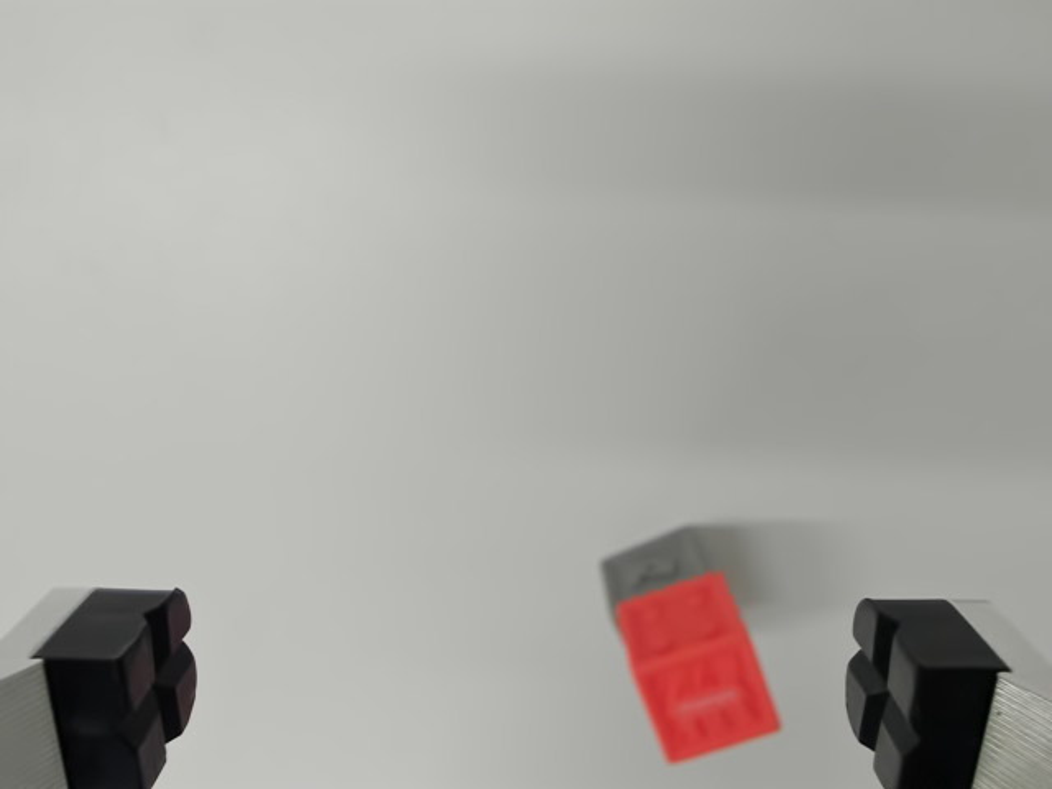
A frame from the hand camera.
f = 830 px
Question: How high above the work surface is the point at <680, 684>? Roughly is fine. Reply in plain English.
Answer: Its height is 10 cm.

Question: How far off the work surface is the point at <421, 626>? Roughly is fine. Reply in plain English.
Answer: Its height is 0 cm.

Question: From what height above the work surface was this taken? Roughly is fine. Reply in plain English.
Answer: It's 42 cm up.

